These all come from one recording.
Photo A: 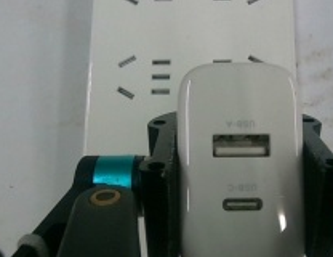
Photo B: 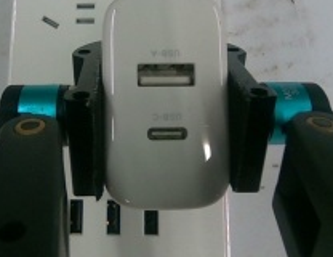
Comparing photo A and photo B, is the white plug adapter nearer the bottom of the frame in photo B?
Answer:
no
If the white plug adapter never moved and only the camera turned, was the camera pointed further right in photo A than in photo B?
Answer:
no
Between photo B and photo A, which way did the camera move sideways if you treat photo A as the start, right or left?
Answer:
right
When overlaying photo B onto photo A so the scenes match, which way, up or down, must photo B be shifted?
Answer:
down
